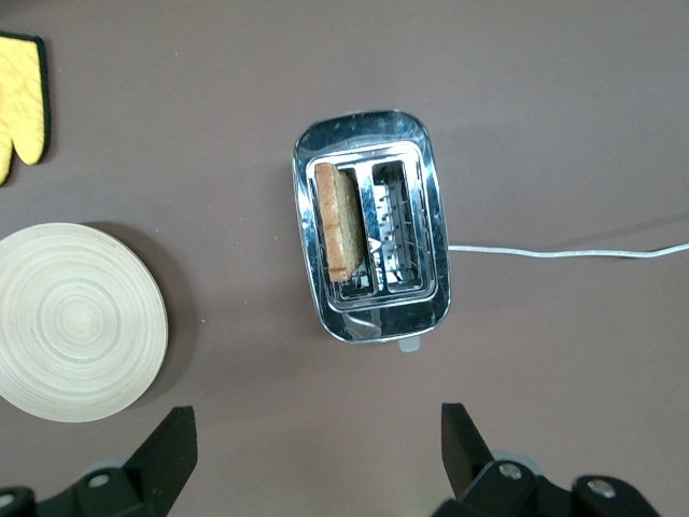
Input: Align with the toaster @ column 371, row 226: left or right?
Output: Looks like right.
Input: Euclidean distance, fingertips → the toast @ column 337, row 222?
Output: 21.4 cm from the fingertips.
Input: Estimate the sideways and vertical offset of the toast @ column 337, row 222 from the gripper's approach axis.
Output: Shift 0.4 cm to the right and 6.9 cm up.
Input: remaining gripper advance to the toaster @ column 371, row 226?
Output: Close to 29.5 cm.
